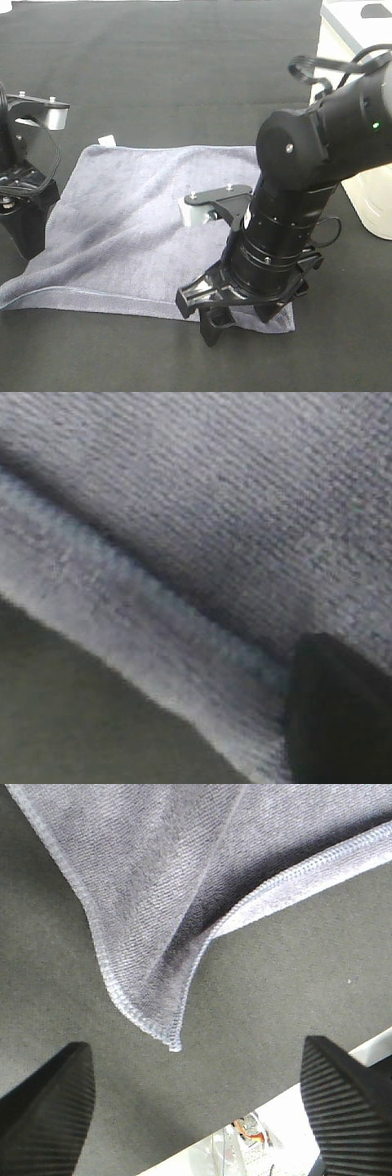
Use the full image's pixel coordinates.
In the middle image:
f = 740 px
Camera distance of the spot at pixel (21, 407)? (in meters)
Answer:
0.122 m
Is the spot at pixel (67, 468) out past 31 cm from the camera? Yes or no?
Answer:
no
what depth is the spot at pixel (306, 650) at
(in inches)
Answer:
4.8 in
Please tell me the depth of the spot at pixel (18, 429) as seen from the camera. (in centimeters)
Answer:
12.4 cm
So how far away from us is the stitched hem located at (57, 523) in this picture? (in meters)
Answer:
0.127 m
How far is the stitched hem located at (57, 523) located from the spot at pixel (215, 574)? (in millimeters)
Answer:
29 mm
